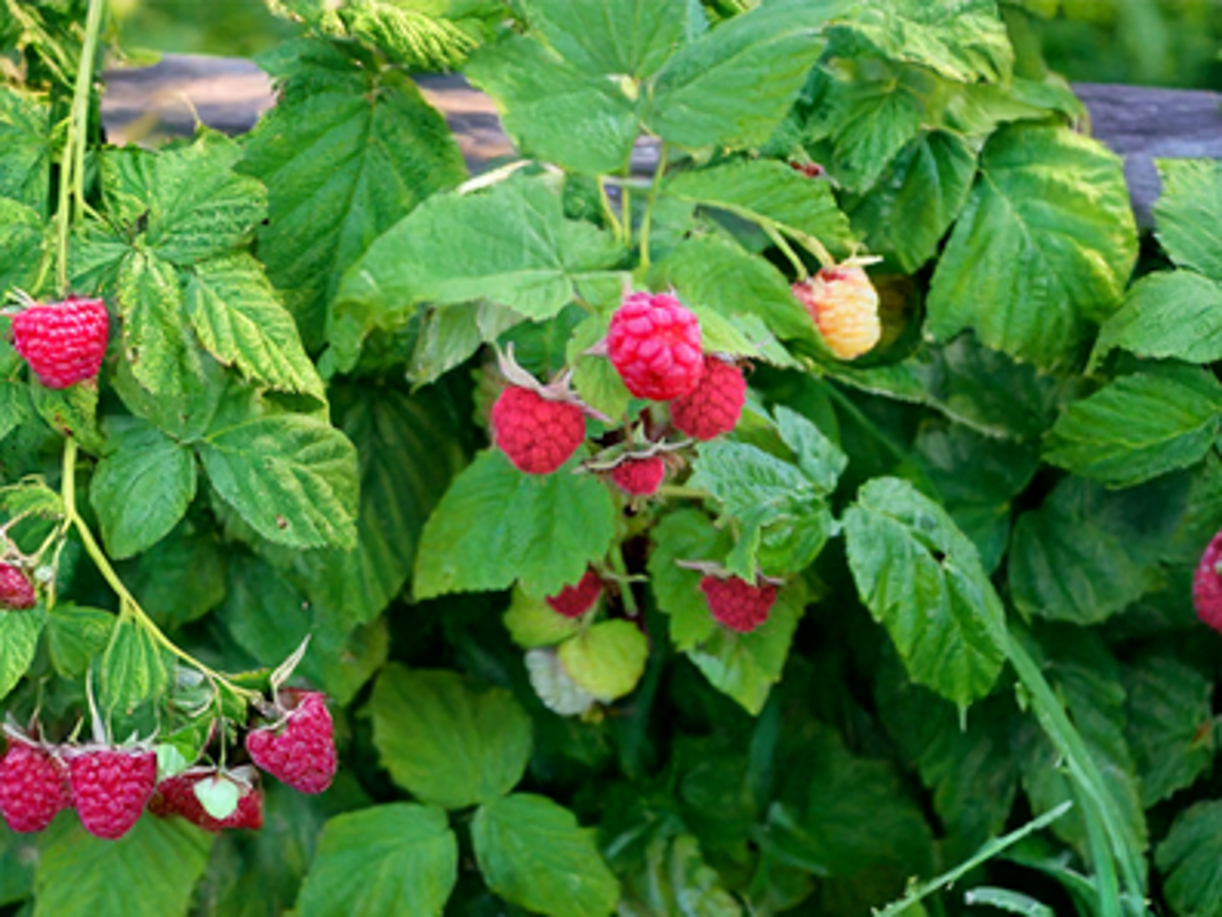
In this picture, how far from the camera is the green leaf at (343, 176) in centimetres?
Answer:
Approx. 47.3 centimetres.
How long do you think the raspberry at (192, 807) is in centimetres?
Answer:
Approx. 2.4 centimetres.
